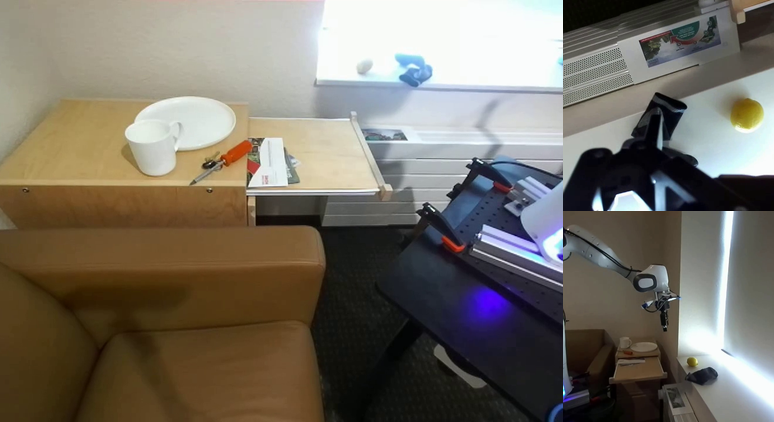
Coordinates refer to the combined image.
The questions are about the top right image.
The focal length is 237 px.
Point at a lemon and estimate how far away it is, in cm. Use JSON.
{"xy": [747, 114], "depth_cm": 46.9}
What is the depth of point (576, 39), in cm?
77.6
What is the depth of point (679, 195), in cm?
8.4
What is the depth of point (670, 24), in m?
0.587
